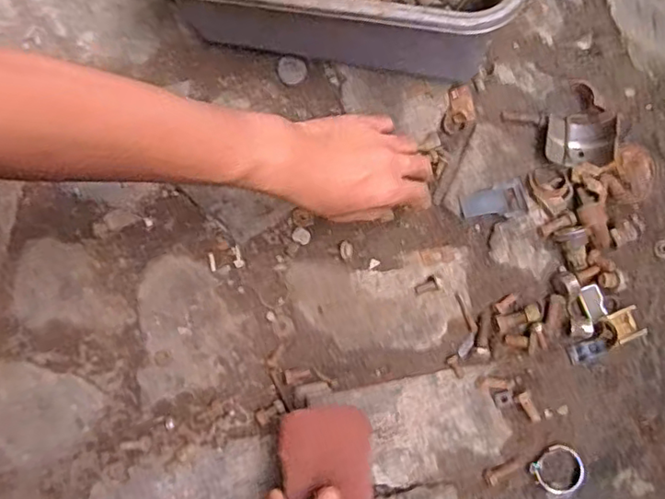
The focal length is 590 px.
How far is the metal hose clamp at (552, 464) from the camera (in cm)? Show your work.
Edge pixels: (541, 451), (577, 491)
True size: about 4.6 cm
Apparent size = sqrt((577 - 541)^2 + (491 - 451)^2) = 54 px
Depth = focal length * true size / apparent size = 590 * 4.6 / 54 = 50.3 cm
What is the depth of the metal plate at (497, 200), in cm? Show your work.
Edge pixels: (459, 212), (526, 195)
True size: about 6.4 cm
Apparent size = sqrt((526 - 459)^2 + (212 - 195)^2) = 69 px
Depth = focal length * true size / apparent size = 590 * 6.4 / 69 = 54.7 cm
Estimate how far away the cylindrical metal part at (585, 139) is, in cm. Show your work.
Edge pixels: (544, 139), (617, 139)
True size: about 7.1 cm
Apparent size = 617 - 544 = 73 px
Depth = focal length * true size / apparent size = 590 * 7.1 / 73 = 57.4 cm
